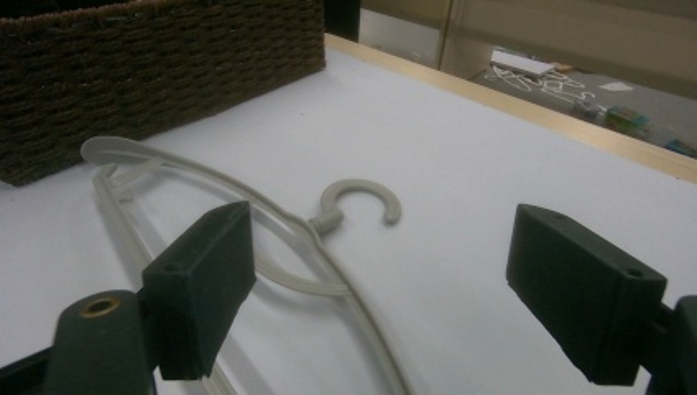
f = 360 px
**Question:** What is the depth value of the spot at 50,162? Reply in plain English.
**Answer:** That's 12.4 inches.

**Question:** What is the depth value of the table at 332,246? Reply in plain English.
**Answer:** That's 10.4 inches.

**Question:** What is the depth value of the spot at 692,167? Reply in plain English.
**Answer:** That's 14.9 inches.

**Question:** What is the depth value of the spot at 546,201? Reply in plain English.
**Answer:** That's 12.0 inches.

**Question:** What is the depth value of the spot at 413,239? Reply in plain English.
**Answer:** That's 10.7 inches.

